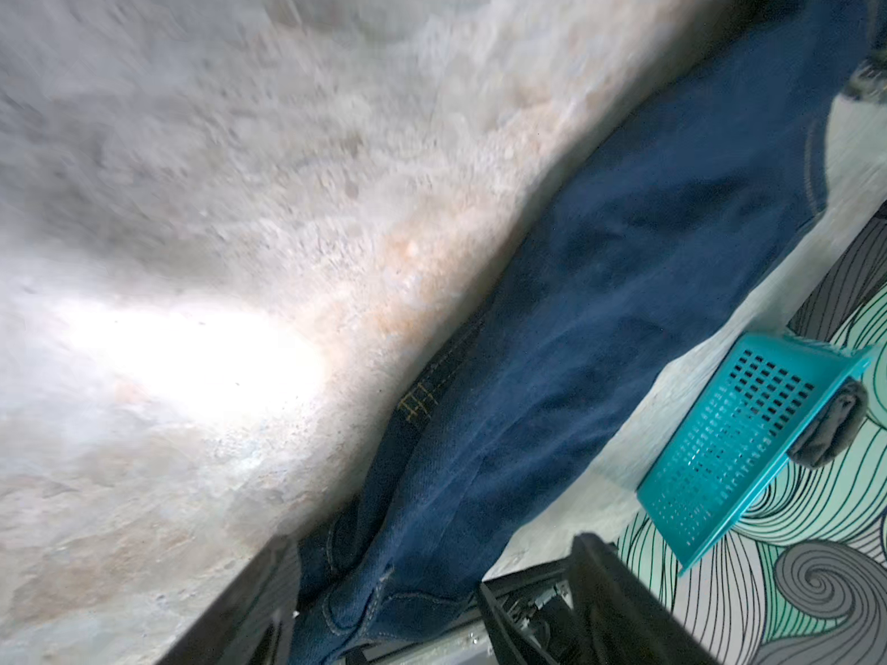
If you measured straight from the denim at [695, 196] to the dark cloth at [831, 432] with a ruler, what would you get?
around 0.414 metres
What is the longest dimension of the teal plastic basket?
around 0.310 metres
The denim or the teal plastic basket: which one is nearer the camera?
the denim
